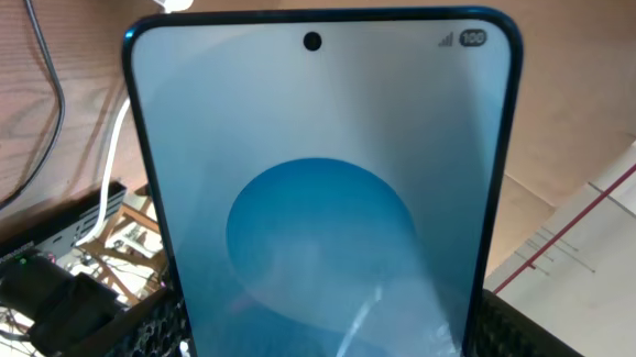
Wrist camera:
From where the picture was taken, the phone @ x=321, y=181 is about 7.8 cm away.
The range from the camera to the point at x=288, y=219 is 8.2 cm.
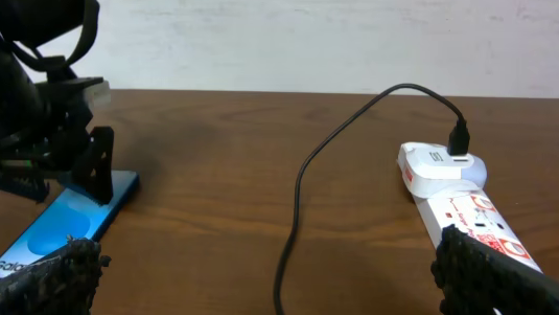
From where the picture was taken, the socket @ x=471, y=214 is about 31.4 cm away.
The range from the camera to the point at x=99, y=43 is 59.3 cm.
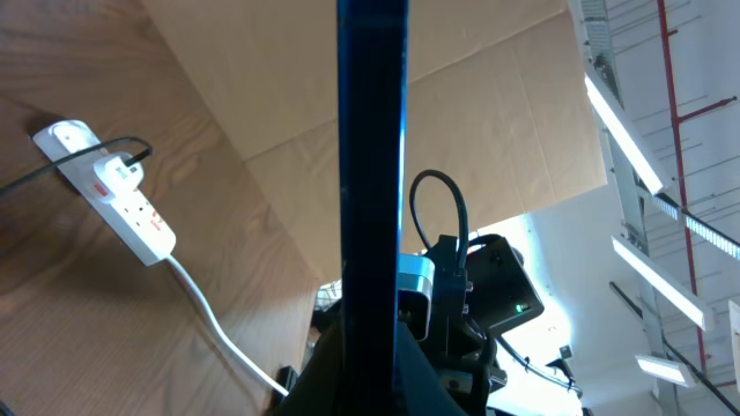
From where the picture was taken, the phone @ x=372, y=150 is about 5.9 cm away.
The range from the camera to the point at x=582, y=98 is 81.5 cm.
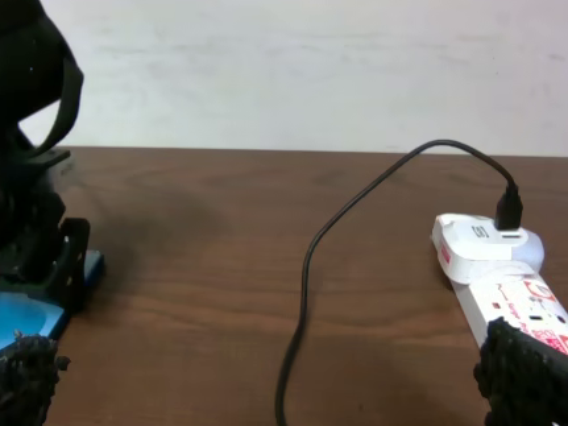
From where the picture was taken, the point at x=23, y=347 is about 8.4 cm away.
The range from the camera to the socket @ x=515, y=298 is 31.7 cm.
